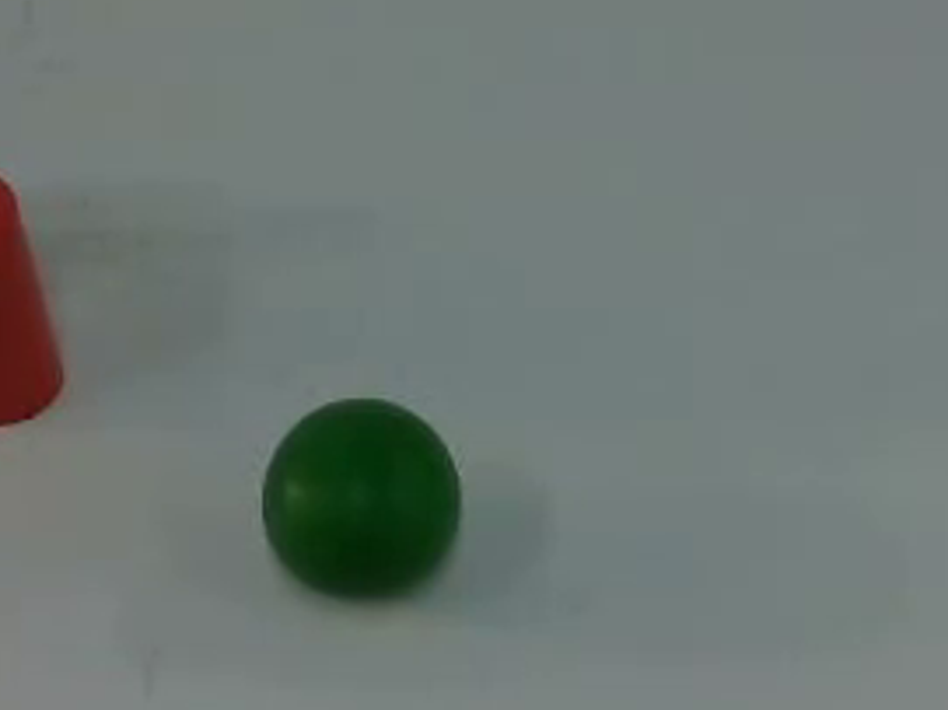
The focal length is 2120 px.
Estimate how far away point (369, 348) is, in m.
0.522
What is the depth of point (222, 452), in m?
0.501
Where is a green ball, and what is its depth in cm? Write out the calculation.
Position in the image: (365, 487)
Edges: (264, 498), (460, 498)
Size in the image = 460 − 264 = 196 px
Physical size ≈ 4.2 cm
Depth = focal length × physical size ÷ size in the image = 2120 × 4.2 ÷ 196 = 45.4 cm
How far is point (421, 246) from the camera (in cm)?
54.4
